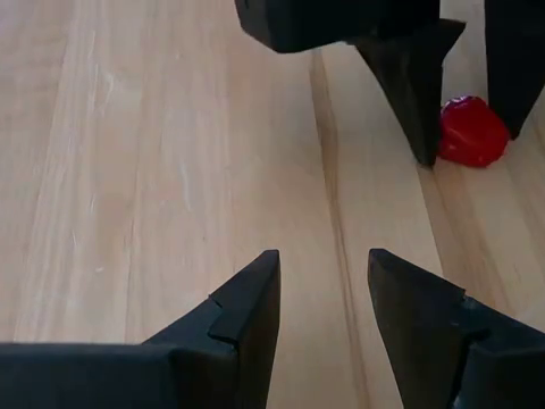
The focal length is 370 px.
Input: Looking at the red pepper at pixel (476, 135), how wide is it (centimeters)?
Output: 3.3
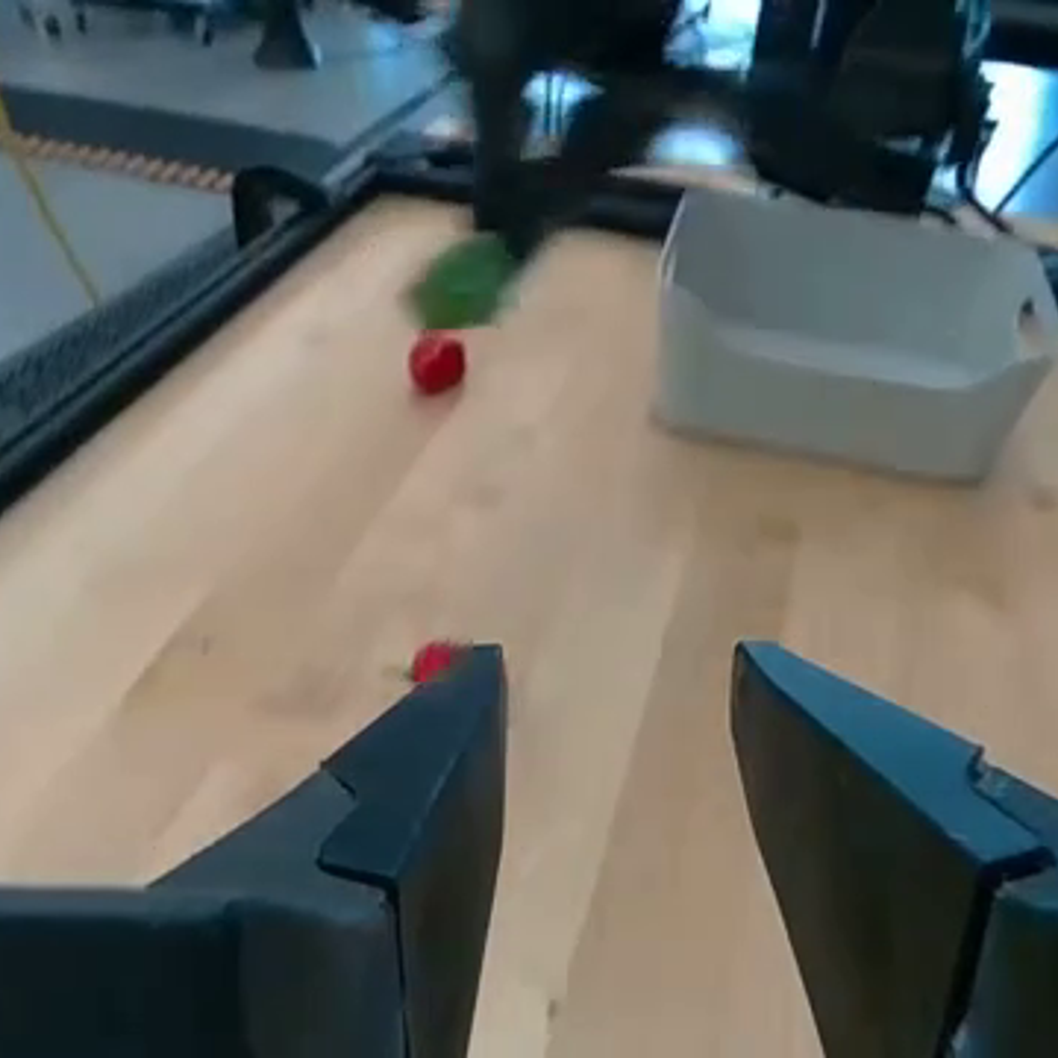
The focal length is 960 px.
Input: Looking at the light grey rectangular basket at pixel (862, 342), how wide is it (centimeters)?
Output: 18.0
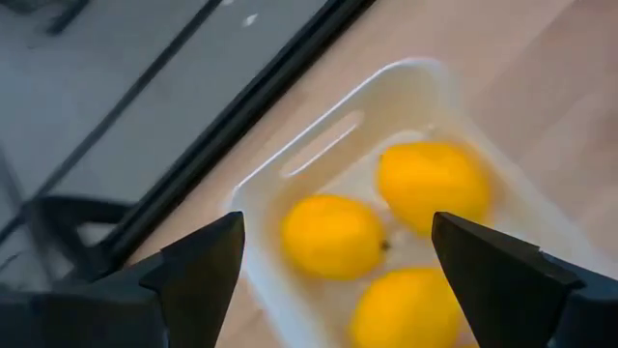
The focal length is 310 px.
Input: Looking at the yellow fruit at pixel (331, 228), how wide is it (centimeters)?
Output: 5.9
